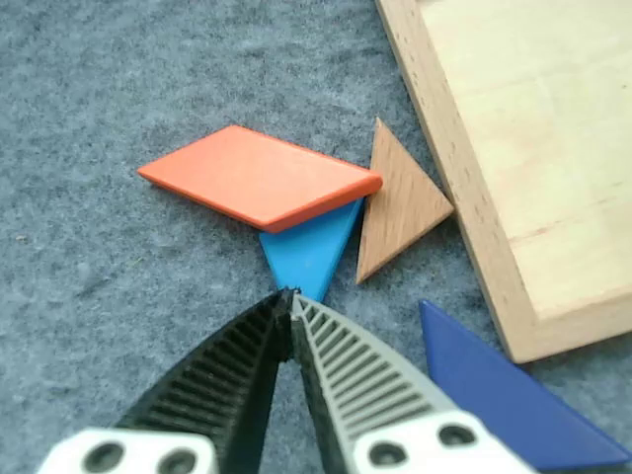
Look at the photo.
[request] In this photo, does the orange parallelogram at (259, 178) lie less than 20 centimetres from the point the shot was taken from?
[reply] yes
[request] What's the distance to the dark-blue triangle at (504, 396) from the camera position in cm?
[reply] about 11.0 centimetres
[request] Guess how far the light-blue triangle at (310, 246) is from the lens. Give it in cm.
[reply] about 12.4 centimetres
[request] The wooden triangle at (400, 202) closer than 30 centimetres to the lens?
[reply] yes
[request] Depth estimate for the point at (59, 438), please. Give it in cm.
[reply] about 14.0 centimetres
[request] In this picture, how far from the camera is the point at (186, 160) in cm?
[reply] about 13.0 centimetres
